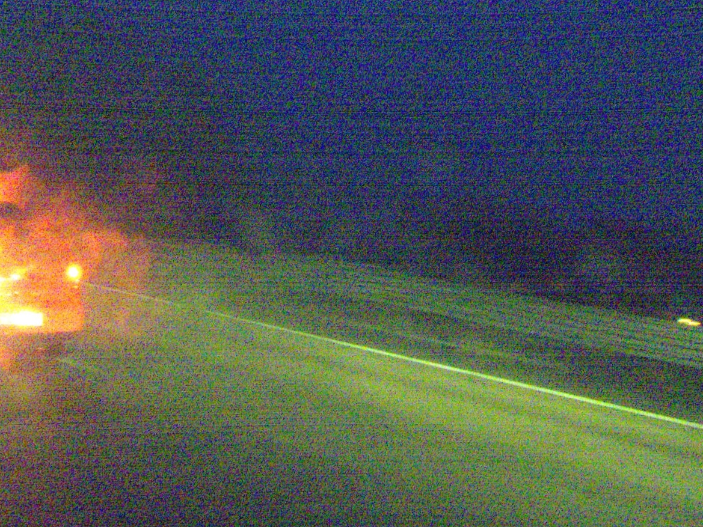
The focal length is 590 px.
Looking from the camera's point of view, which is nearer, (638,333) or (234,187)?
(638,333)

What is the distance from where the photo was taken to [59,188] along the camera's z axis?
37.6 meters

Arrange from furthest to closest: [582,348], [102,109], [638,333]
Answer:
[102,109] > [582,348] > [638,333]

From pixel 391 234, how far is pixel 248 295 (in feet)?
69.5

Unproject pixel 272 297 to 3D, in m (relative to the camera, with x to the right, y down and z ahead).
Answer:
(-2.11, 0.90, 16.37)

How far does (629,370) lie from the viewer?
1100cm

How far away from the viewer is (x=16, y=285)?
16.1 feet

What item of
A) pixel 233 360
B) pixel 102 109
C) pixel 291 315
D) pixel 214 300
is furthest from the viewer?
pixel 102 109

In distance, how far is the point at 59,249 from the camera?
535 cm

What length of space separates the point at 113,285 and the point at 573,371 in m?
8.73

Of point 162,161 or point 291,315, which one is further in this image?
point 162,161

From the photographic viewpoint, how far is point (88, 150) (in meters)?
35.6

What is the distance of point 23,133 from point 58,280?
34.7 meters

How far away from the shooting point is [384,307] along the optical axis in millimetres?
14429

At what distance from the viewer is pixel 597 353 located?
470 inches

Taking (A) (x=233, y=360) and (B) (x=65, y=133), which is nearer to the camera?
(A) (x=233, y=360)

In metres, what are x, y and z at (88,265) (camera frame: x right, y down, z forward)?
(-2.44, 0.02, 5.82)

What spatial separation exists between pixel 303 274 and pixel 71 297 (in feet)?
34.7

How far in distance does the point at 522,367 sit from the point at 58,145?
38345mm

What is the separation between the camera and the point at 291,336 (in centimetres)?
1165

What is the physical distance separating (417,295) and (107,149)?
3162 centimetres

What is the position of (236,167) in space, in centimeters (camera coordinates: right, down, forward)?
(-871, -708, 4677)

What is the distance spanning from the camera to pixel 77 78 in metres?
38.5
